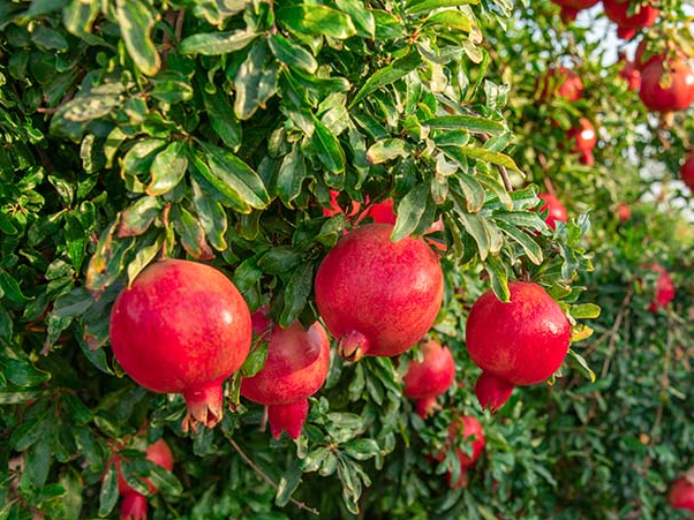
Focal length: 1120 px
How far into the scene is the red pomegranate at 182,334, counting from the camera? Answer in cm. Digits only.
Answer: 64.4
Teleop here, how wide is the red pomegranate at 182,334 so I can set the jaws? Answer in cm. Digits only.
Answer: 10.1
